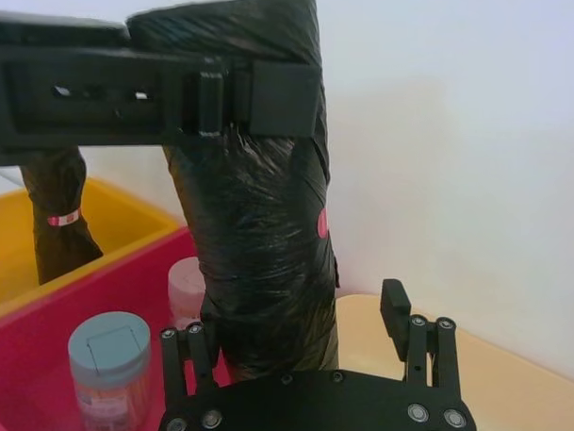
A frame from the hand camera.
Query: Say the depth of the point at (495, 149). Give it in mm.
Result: ~250 mm
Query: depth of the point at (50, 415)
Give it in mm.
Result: ~273 mm
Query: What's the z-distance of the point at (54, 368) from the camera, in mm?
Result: ~302 mm
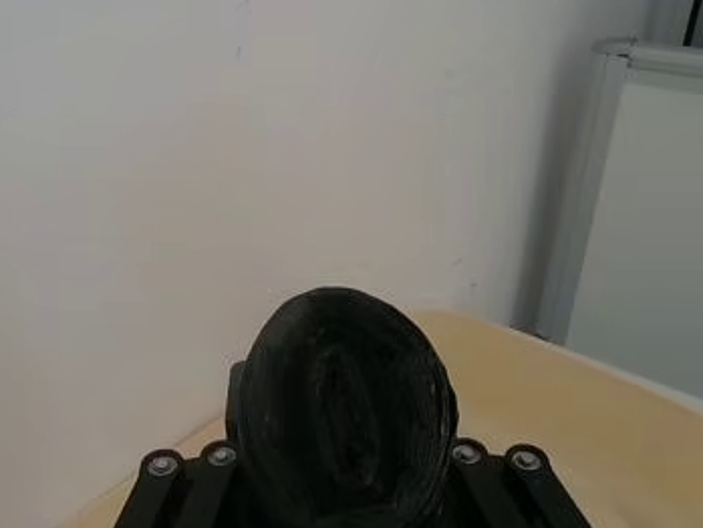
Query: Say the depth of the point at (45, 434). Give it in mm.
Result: ~343 mm
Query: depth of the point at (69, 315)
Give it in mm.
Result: ~331 mm
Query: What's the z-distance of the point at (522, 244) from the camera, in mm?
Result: ~770 mm
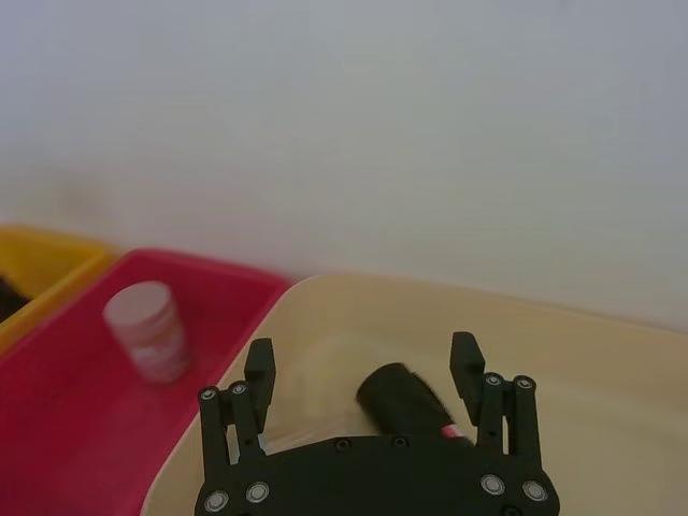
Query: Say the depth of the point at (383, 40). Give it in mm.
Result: ~240 mm
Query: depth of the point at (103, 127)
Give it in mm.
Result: ~369 mm
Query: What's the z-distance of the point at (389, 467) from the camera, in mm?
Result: ~106 mm
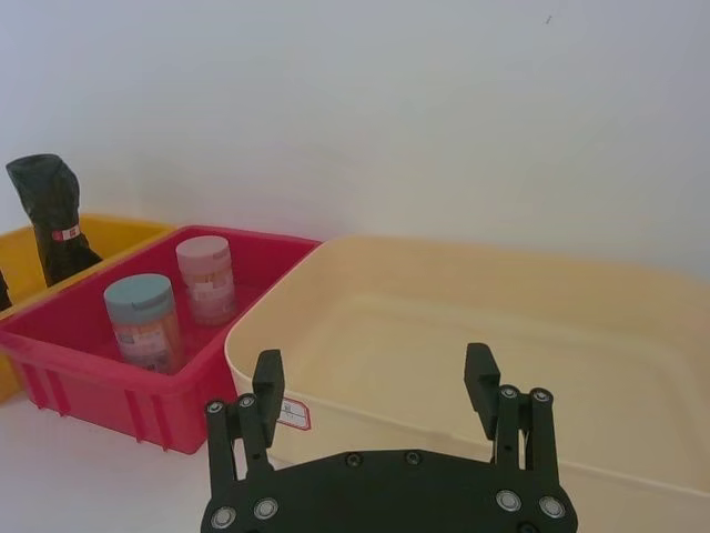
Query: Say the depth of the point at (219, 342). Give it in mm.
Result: ~302 mm
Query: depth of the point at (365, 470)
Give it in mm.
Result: ~111 mm
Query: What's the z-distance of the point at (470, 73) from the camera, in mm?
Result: ~363 mm
